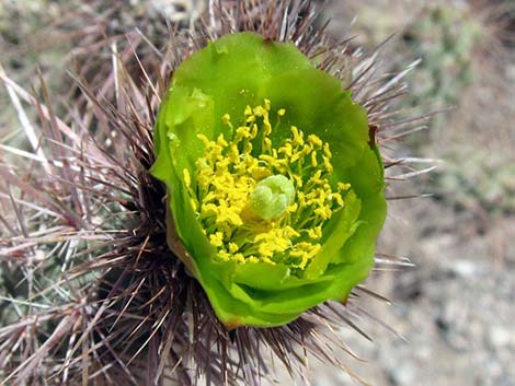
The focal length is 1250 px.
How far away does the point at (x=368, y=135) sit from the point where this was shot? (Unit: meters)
0.192 m
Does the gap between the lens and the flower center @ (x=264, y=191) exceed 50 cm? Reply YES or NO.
NO
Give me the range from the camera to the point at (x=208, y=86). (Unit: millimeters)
192 mm
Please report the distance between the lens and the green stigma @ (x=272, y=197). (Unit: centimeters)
19.0 cm
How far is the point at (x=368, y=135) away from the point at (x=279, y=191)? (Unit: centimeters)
1.6 cm
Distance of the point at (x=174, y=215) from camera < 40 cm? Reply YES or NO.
YES
